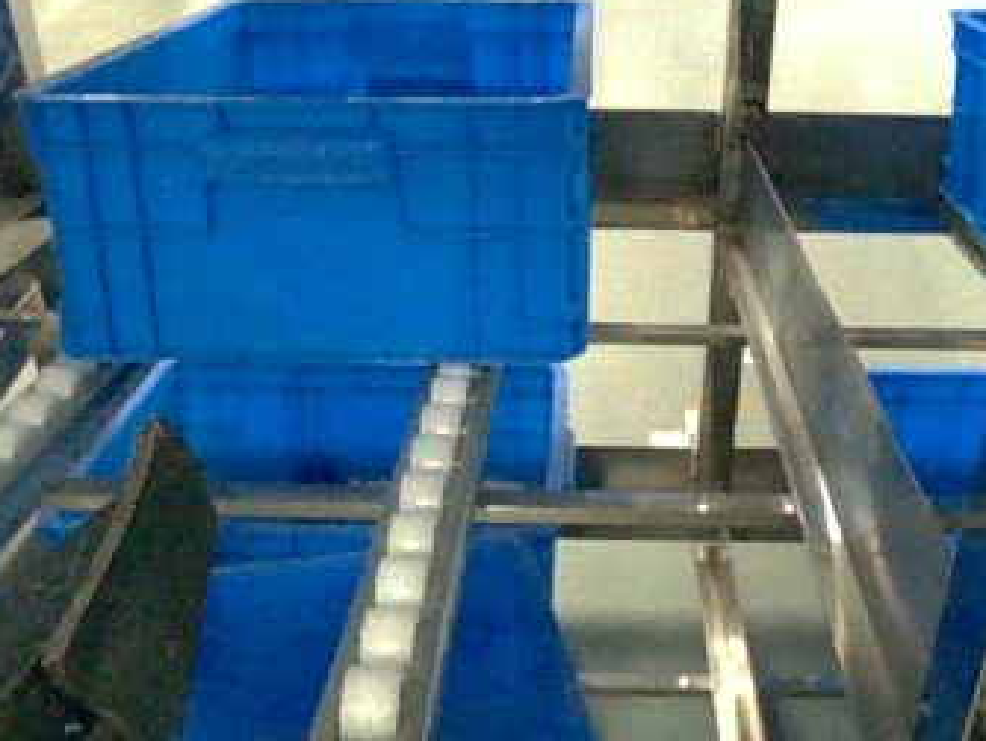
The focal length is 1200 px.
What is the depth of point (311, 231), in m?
0.68
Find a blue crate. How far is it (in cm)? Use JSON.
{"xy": [293, 181], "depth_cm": 66.4}
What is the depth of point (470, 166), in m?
0.67
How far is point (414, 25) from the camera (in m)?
1.06
